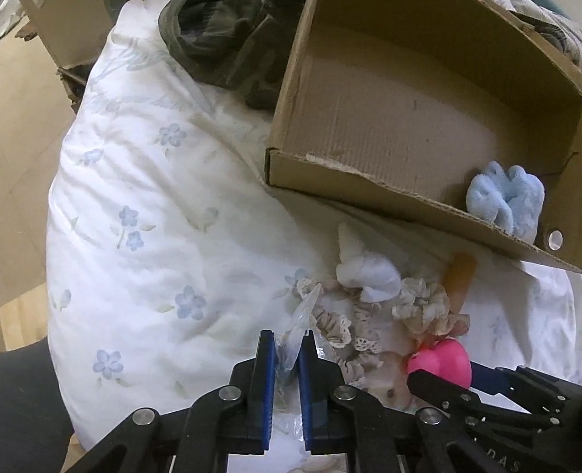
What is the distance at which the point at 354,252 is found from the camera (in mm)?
175

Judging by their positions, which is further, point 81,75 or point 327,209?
point 81,75

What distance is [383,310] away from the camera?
17.9 centimetres

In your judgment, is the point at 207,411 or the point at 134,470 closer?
the point at 134,470

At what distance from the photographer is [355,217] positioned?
0.198 metres

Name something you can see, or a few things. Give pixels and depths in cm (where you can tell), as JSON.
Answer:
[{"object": "open cardboard box", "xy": [380, 191]}, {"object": "clear plastic bag", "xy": [296, 342]}, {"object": "camouflage garment", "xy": [225, 31], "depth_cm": 18.4}, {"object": "white floral quilt", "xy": [152, 209], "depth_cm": 18.1}, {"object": "light blue plush", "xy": [505, 202]}]

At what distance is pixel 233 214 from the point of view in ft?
0.612

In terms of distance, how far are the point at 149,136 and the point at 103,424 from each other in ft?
0.722

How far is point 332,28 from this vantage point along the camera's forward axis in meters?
0.212

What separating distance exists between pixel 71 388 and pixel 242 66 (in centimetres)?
28.3

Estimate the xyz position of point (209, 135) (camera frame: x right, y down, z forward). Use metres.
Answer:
(-0.062, -0.078, 0.200)

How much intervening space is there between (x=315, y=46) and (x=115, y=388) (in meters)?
0.315

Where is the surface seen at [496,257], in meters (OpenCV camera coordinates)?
(0.188, 0.014, 0.207)

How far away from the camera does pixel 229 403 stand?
70 mm

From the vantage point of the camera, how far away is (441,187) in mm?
218

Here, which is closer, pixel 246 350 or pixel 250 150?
pixel 246 350

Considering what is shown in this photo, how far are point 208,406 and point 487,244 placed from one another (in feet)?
0.761

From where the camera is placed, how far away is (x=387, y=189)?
120 millimetres
